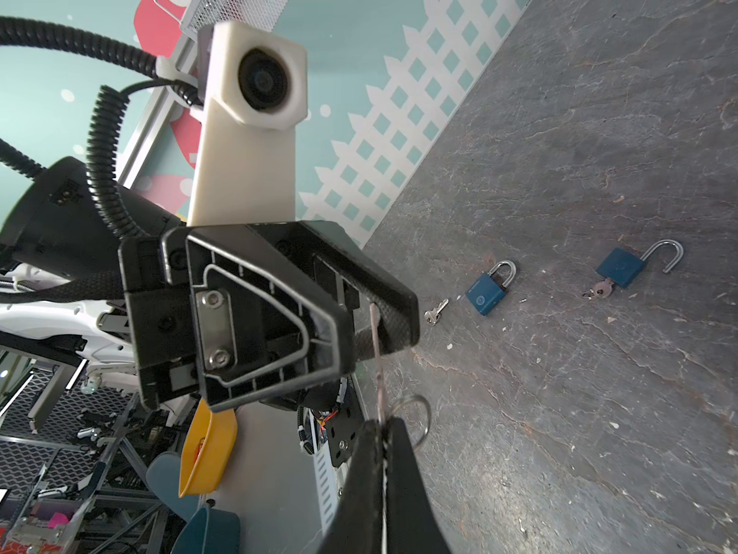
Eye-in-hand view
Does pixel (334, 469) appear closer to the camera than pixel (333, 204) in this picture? yes
